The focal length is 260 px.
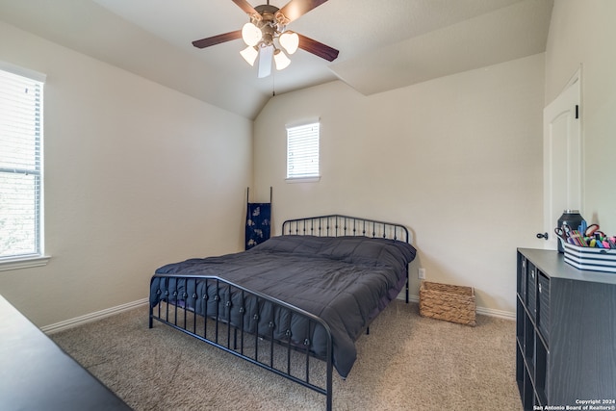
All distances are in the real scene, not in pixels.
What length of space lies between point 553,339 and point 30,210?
377 cm

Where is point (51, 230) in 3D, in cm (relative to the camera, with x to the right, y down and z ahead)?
(-241, 23, 246)

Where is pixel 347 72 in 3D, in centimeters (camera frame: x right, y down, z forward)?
(48, -161, 317)

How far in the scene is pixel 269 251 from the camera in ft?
11.1

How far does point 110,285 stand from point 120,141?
160cm

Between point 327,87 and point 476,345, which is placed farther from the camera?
point 327,87

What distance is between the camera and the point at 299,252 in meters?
3.22

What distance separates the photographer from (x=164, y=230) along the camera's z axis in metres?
3.35

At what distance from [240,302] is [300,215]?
2377 mm

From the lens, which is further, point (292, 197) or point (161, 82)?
point (292, 197)

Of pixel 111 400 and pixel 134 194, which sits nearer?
pixel 111 400

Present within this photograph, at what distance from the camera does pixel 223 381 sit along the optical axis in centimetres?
179

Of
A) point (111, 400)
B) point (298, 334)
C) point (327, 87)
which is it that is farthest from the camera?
point (327, 87)

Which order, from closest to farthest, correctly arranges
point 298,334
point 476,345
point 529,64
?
point 298,334 → point 476,345 → point 529,64

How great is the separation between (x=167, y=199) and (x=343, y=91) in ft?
9.24

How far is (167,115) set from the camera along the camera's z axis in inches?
133

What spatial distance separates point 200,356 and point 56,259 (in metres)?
1.73

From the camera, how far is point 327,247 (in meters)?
3.14

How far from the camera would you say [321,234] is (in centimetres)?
390

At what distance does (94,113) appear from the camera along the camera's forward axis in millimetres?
2725

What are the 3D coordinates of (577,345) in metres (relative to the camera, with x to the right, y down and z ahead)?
(0.99, 0.51, 0.96)

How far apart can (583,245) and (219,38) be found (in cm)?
248

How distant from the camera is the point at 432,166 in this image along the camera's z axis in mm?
3152
